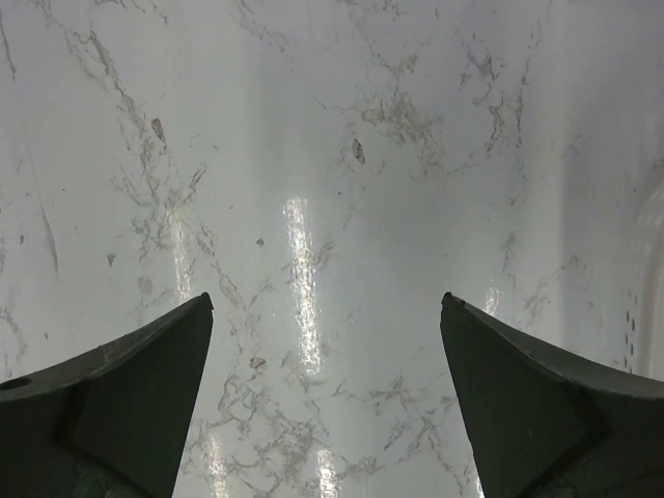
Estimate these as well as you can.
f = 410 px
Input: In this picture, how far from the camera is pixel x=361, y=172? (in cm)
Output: ~22.2 centimeters
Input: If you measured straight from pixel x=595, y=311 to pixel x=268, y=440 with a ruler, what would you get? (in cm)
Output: ~21.8 centimeters
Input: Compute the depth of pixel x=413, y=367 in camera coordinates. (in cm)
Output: ~23.7 centimeters
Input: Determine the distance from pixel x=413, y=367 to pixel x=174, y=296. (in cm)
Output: ~16.4 centimeters
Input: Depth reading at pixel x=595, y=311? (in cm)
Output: ~20.3 centimeters
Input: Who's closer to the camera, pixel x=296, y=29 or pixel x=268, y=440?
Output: Pixel x=296, y=29
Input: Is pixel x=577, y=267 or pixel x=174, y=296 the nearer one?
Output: Pixel x=577, y=267
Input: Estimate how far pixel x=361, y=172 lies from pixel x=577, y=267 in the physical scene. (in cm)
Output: ~12.0 centimeters
